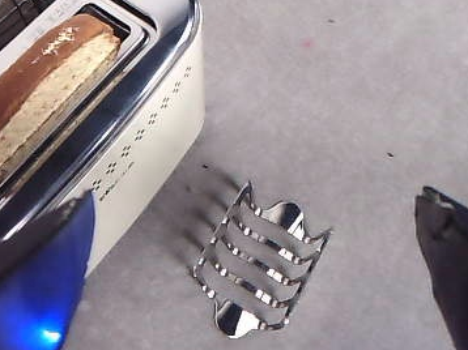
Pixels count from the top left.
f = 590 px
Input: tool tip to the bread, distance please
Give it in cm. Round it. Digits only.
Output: 20
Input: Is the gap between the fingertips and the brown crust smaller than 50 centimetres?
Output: yes
